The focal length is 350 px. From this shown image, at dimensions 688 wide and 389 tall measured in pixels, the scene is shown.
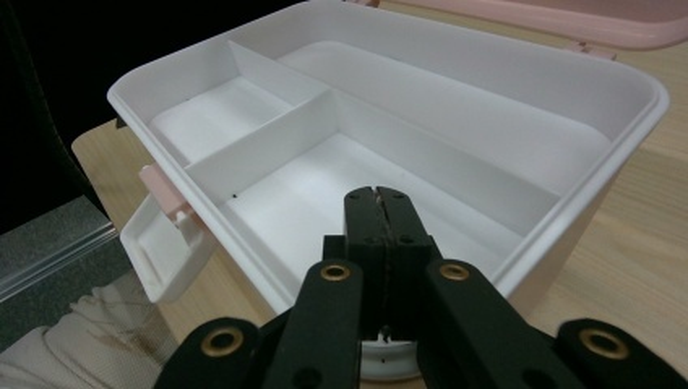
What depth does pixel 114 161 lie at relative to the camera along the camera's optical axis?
371 mm

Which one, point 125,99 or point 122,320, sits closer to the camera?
point 125,99

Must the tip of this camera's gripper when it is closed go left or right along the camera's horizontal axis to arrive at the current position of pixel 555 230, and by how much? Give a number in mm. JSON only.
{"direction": "right", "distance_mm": 42}

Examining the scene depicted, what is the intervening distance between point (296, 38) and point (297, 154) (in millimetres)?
116

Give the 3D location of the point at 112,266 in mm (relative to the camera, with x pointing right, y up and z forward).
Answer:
(-694, -219, 1055)

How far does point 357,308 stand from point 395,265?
0.061 ft

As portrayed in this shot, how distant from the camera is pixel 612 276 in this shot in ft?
0.70

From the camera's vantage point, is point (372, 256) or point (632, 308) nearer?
point (372, 256)

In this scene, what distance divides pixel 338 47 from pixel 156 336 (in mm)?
286

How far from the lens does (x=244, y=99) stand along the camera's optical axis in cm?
22.2

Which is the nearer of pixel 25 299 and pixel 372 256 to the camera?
pixel 372 256

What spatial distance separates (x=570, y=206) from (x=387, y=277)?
0.05 m

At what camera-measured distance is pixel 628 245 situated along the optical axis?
22.5 cm

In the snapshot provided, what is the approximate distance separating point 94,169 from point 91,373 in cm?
20.0

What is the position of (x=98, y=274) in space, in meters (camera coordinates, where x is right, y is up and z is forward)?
(-0.731, -0.241, 1.043)

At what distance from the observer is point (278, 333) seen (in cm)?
6.5

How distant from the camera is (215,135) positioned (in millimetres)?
201

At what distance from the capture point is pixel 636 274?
21.1 cm

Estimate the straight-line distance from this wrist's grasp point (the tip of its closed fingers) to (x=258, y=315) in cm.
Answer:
14.7

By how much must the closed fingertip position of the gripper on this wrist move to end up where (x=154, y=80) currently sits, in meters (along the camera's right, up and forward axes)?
(-0.120, 0.074, 0.095)

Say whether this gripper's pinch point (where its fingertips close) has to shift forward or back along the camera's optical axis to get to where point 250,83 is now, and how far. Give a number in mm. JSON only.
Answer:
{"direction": "forward", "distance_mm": 121}

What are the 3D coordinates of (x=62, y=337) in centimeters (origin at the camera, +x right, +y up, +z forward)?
(-24.2, -12.4, 30.1)

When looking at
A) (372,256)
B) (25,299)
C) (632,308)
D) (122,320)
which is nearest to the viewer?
(372,256)

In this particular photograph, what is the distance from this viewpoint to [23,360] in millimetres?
286

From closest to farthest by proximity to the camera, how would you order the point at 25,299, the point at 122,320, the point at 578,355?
1. the point at 578,355
2. the point at 122,320
3. the point at 25,299

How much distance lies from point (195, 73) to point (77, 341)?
0.25m

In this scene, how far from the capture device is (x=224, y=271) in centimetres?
25.3
